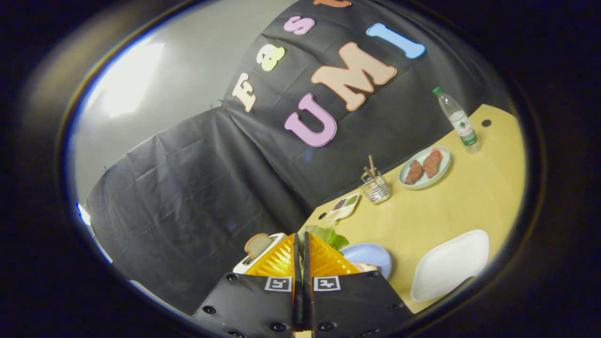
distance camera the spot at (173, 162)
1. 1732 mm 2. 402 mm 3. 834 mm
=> 3
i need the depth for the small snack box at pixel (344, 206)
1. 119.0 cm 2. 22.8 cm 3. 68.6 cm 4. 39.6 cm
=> 3
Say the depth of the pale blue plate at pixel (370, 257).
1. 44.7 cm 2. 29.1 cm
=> 2
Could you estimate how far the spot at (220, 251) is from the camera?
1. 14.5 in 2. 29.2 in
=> 2
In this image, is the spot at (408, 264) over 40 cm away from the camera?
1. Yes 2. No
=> 2
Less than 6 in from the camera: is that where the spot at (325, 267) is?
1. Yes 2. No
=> 1
